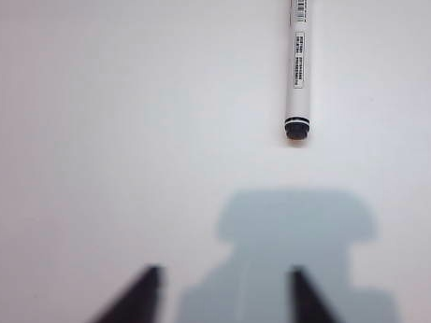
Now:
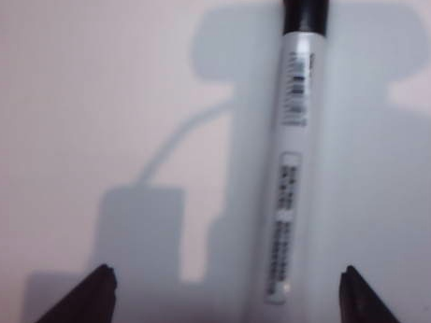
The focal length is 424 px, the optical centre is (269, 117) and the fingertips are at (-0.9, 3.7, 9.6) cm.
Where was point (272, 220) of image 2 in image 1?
[294, 58]
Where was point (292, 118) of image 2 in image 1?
[299, 18]
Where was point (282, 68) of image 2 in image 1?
[292, 4]
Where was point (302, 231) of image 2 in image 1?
[308, 61]
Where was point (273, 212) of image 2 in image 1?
[294, 55]
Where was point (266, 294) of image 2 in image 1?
[294, 85]
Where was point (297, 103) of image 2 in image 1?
[301, 13]
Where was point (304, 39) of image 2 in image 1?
out of view
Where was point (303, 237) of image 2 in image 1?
[308, 64]
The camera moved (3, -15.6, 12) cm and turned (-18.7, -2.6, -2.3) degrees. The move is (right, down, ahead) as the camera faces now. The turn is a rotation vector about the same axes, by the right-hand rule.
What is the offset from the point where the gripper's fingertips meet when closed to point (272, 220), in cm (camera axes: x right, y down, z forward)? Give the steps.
In image 1: (294, 58)
Lens distortion: small
Corrected for the turn = (294, 58) rotated by (18.7, 2.6, 2.3) degrees = (323, -94)
Parallax in y = -94 - 220 = -314 px
Pixels from centre = -94 - 117 = -211 px
Depth = (focal length * move down - pixels from centre * move ahead) / parallax = (424 * (-15.6) - (-211) * 12) / (-314) = (-6614.4 - (-2532)) / (-314) = -4082.4 / (-314) = 13.0 cm
Right of the camera = (x - centre x) * depth / focal length = (272 - 269) * 13.0 / 424 = 0.1 cm
Down from the camera = (y - centre y) * depth / focal length = (220 - 117) * 13.0 / 424 = 3.2 cm
Offset = (right, down, depth) - fingertips = (0.1, 3.2, 13.0) - (-0.9, 3.7, 9.6) = (1.0, -0.5, 3.4) cm
Is that point where the fingertips would close? no
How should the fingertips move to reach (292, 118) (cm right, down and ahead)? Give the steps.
In image 1: (299, 18)
Lens distortion: small
Corrected for the turn = (299, 18) rotated by (18.7, 2.6, 2.3) degrees = (332, -145)
Parallax in y = -145 - 118 = -263 px
Pixels from centre = -145 - 117 = -262 px
Depth = (focal length * move down - pixels from centre * move ahead) / parallax = (424 * (-15.6) - (-262) * 12) / (-263) = (-6614.4 - (-3144)) / (-263) = -3470.4 / (-263) = 13.2 cm
Right of the camera = (x - centre x) * depth / focal length = (292 - 269) * 13.2 / 424 = 0.7 cm
Down from the camera = (y - centre y) * depth / focal length = (118 - 117) * 13.2 / 424 = 0.0 cm
Offset = (right, down, depth) - fingertips = (0.7, 0.0, 13.2) - (-0.9, 3.7, 9.6) = (1.6, -3.7, 3.6) cm
Is that point where the fingertips would close? no
